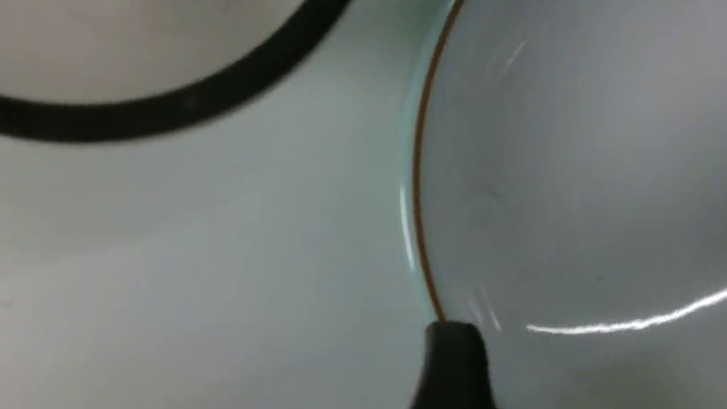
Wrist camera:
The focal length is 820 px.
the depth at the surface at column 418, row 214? around 17.8 centimetres
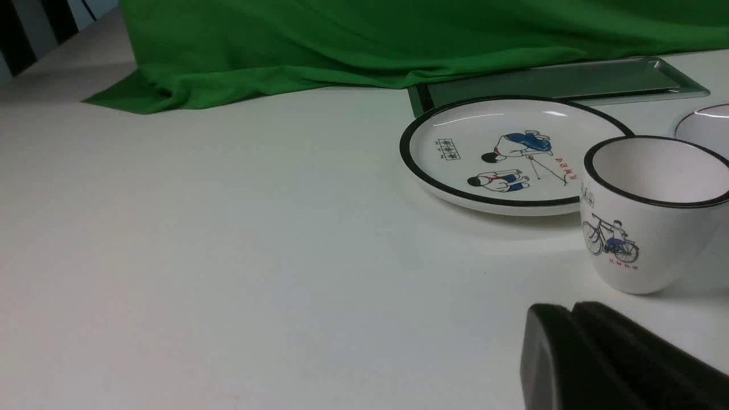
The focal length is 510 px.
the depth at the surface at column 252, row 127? around 54.7 centimetres
